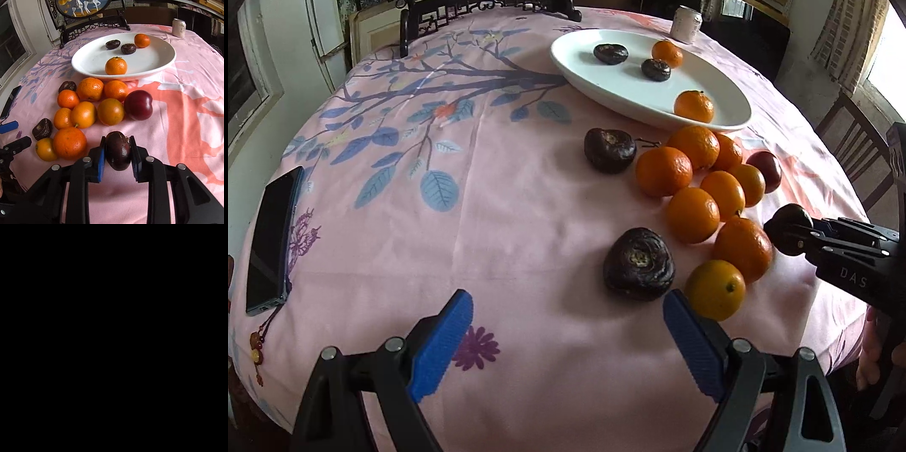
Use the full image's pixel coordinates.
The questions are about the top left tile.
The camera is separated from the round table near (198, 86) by 152 mm.
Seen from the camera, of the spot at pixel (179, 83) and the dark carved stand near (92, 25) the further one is the dark carved stand near (92, 25).
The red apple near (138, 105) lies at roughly 123 mm from the camera.
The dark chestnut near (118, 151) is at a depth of 90 mm.
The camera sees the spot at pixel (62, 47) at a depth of 457 mm.
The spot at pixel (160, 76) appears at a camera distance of 185 mm.
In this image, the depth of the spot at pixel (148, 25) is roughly 457 mm.
